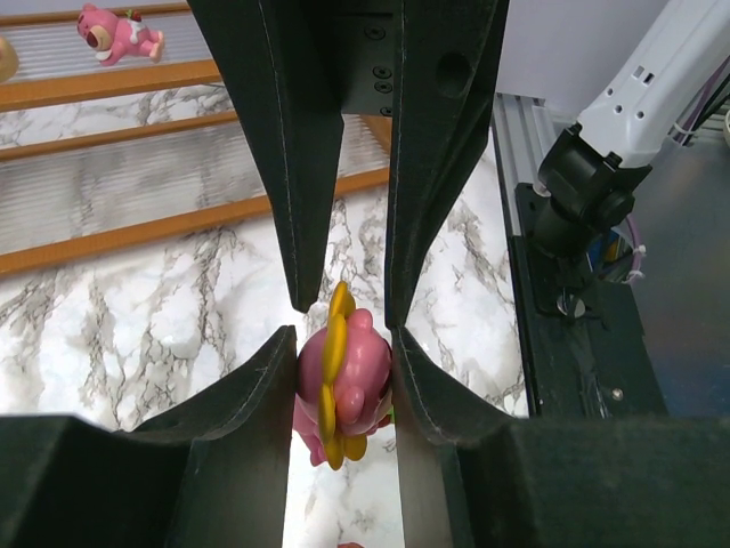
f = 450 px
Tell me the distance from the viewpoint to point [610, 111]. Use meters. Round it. 0.38
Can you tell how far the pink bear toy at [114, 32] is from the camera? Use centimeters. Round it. 37
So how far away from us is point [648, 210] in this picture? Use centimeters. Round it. 58
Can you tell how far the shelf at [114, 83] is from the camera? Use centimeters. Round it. 37
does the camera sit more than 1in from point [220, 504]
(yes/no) yes
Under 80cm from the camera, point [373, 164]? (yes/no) yes
